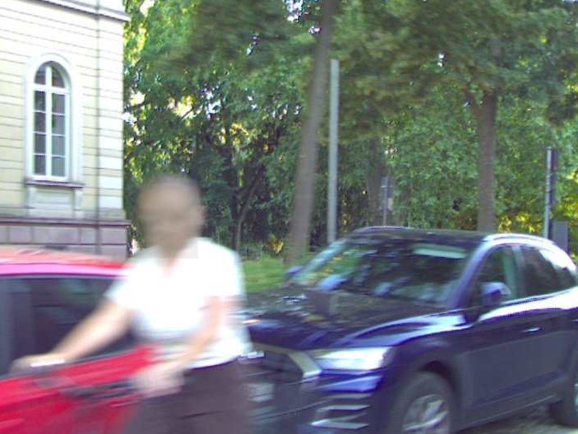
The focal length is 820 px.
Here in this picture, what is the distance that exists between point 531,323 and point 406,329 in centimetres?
148

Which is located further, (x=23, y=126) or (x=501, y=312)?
(x=23, y=126)

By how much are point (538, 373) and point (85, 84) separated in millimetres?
19144

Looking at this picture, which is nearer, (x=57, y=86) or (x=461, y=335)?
(x=461, y=335)

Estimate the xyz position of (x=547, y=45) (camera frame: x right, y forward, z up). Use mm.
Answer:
(4728, 17258, 3121)

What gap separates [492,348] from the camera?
6.38 m

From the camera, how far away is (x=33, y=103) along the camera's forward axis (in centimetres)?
2210

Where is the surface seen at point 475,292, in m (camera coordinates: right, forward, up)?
(1.32, 6.51, -0.54)

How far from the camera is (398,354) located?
5.57 m

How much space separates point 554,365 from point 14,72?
17971 mm

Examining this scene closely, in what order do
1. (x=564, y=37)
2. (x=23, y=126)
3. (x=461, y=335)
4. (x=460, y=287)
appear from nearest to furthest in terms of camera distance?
(x=461, y=335)
(x=460, y=287)
(x=564, y=37)
(x=23, y=126)

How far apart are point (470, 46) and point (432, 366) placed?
1153 centimetres

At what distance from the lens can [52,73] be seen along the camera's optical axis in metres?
23.0

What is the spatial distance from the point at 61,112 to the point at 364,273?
58.2 ft

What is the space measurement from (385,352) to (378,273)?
2728 millimetres

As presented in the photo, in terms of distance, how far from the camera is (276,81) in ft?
116

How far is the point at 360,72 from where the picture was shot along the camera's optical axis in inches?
726

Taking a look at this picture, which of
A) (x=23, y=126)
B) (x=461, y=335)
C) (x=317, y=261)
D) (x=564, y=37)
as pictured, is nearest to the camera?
(x=461, y=335)

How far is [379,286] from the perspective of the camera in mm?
6758

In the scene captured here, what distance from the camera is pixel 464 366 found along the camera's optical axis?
6.14 metres

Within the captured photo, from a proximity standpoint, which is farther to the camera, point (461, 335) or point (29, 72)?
point (29, 72)

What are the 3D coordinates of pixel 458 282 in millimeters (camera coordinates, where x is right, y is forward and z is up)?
(1217, 6602, -477)

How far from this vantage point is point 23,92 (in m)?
21.8
